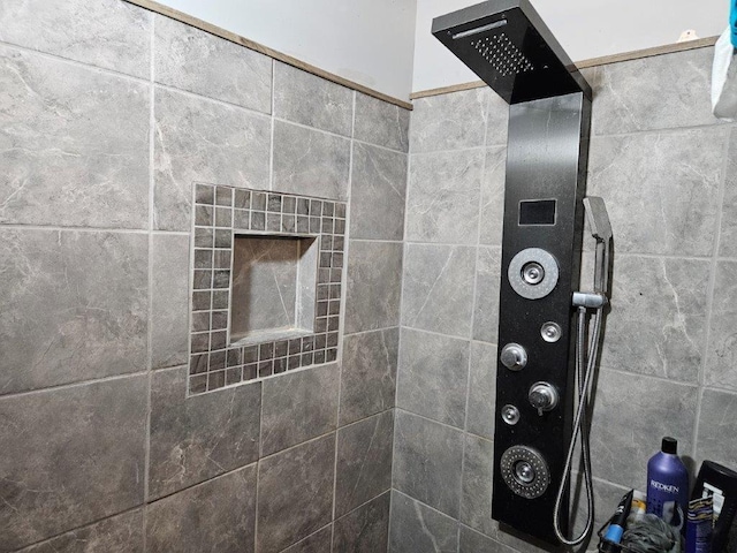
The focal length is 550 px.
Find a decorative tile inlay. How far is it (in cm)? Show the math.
Location: (217, 282)
Edges: (240, 381), (276, 192)
Apparent size = √((276 − 240)² + (381 − 192)²) = 192 px
Physical size ≈ 49.0 cm
Depth = focal length × physical size / apparent size = 550 × 49.0 / 192 = 140.4 cm
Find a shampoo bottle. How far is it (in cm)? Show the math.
Location: (668, 485)
Edges: (665, 438), (671, 525)
Apparent size = √((671 − 665)² + (525 − 438)²) = 87 px
Physical size ≈ 20.0 cm
Depth = focal length × physical size / apparent size = 550 × 20.0 / 87 = 126.4 cm
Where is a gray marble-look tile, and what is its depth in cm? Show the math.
Location: (203, 152)
Edges: (154, 194), (251, 112)
Apparent size = √((251 − 154)² + (194 − 112)²) = 127 px
Physical size ≈ 29.5 cm
Depth = focal length × physical size / apparent size = 550 × 29.5 / 127 = 127.8 cm
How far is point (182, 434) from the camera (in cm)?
130.8
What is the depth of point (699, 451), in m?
1.31
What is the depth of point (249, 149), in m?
1.37
